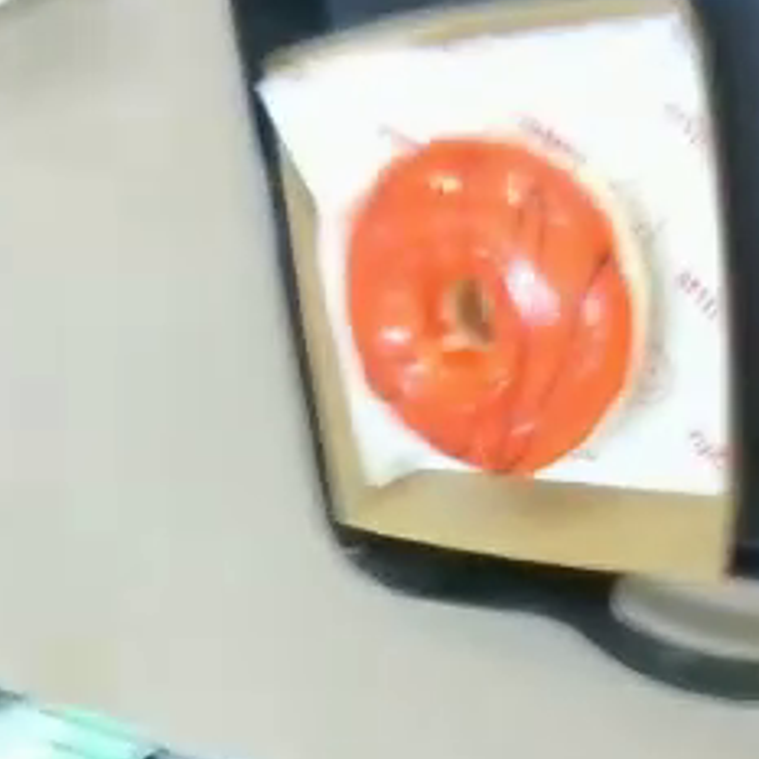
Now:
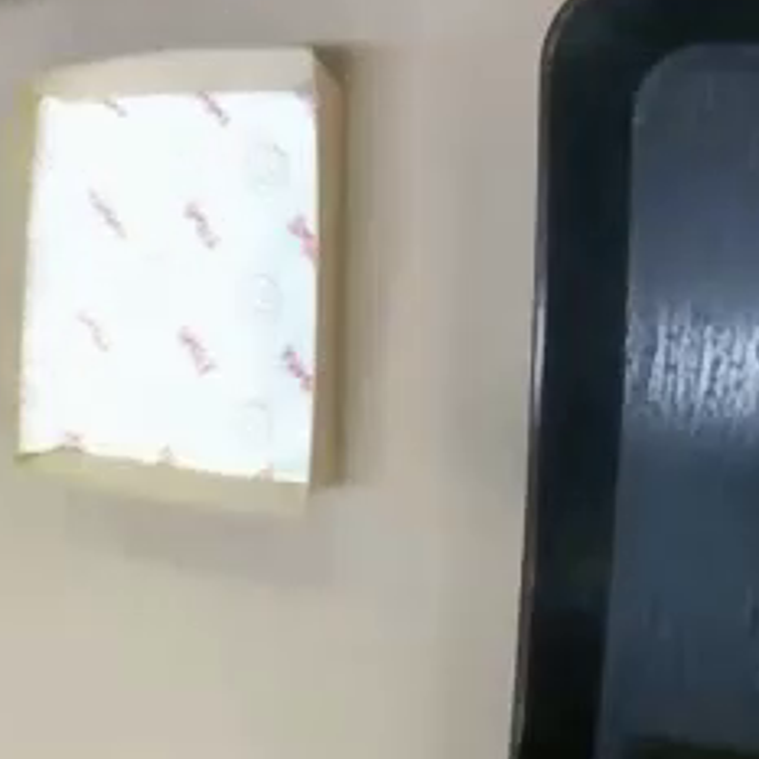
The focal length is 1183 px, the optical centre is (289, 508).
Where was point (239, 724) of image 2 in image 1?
[97, 205]
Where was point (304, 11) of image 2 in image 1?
out of view
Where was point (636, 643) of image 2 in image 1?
out of view
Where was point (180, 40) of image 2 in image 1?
out of view
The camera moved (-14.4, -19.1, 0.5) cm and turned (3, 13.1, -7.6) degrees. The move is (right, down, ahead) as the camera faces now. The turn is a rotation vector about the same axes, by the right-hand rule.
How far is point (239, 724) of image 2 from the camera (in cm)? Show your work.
Same point in image 1: (97, 205)
Lens distortion: too large to triangulate
Estimated depth ≈ 42.7 cm
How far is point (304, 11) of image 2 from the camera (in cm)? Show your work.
Same point in image 1: out of view, so can't triangulate
Estimated depth ≈ 35.4 cm
